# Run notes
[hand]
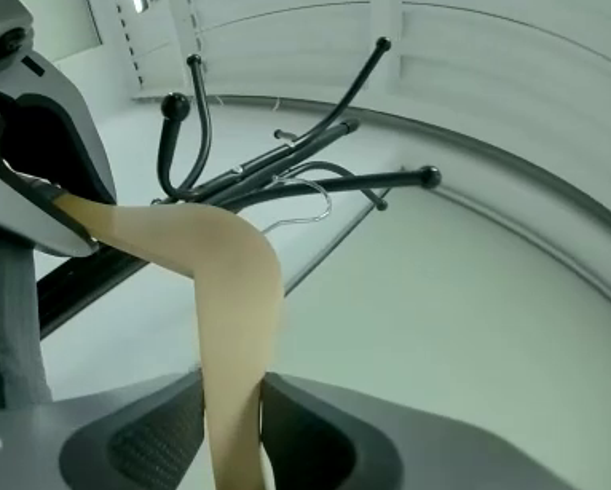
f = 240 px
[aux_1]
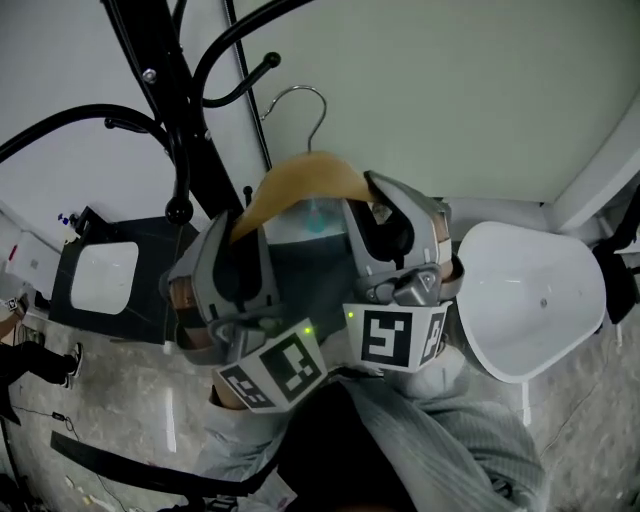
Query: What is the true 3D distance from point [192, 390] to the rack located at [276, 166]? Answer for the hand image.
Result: 277 millimetres
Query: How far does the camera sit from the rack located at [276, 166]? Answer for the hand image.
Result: 307 millimetres
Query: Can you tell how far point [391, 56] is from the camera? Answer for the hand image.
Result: 1138 millimetres
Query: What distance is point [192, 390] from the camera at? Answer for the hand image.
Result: 83 millimetres
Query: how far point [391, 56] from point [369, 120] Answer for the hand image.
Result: 407 millimetres
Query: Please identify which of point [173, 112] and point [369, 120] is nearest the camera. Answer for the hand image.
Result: point [173, 112]
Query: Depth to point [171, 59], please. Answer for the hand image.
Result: 2213 millimetres
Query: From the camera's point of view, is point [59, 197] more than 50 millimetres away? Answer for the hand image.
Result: yes
